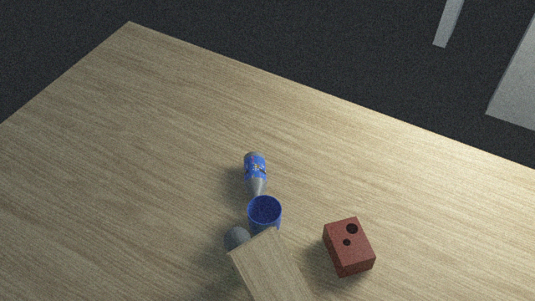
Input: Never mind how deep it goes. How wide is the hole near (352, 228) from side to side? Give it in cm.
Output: approximately 3.0 centimetres
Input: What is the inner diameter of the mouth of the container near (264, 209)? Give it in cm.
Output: approximately 8.1 centimetres
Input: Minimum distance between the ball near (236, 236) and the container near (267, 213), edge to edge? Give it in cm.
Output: approximately 1.8 centimetres
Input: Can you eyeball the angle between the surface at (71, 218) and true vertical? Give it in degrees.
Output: approximately 90 deg
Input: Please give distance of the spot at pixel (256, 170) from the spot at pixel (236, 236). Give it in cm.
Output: approximately 20.3 centimetres
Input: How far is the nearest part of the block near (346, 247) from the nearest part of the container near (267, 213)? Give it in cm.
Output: approximately 10.6 centimetres
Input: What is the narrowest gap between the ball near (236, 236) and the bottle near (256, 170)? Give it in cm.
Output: approximately 8.1 centimetres
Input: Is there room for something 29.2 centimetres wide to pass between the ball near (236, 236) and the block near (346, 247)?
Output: no
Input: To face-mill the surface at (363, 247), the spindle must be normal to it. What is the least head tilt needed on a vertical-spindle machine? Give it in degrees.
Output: approximately 0 deg
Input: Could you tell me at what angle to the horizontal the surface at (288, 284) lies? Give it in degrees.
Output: approximately 34 deg
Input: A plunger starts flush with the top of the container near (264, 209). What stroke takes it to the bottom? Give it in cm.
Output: approximately 6.3 centimetres
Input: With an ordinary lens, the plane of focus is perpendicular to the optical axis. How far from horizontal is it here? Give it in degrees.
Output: approximately 39 deg
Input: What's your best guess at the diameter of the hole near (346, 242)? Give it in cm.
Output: approximately 1.9 centimetres
